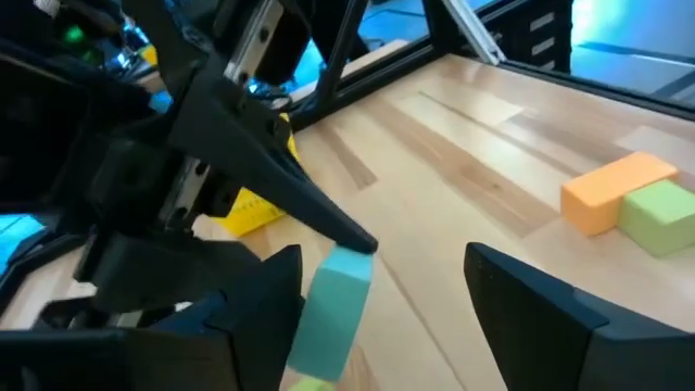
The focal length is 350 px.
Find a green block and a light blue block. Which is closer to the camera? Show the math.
Green block: at (657, 210), depth ≈ 20.5 cm
Light blue block: at (337, 298), depth ≈ 9.4 cm
Compare the depths: 9.4 < 20.5
Closer: light blue block
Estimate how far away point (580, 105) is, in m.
0.350
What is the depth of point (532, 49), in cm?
59.3
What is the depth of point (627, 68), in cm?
165.4
